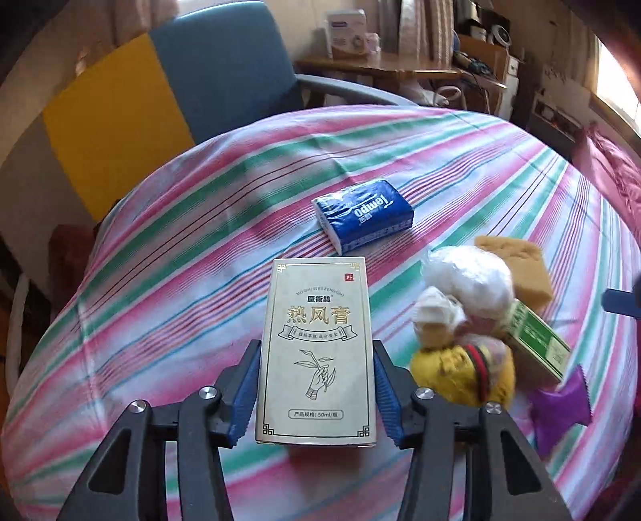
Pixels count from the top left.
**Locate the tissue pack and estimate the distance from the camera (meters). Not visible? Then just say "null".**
column 364, row 214, 0.19 m

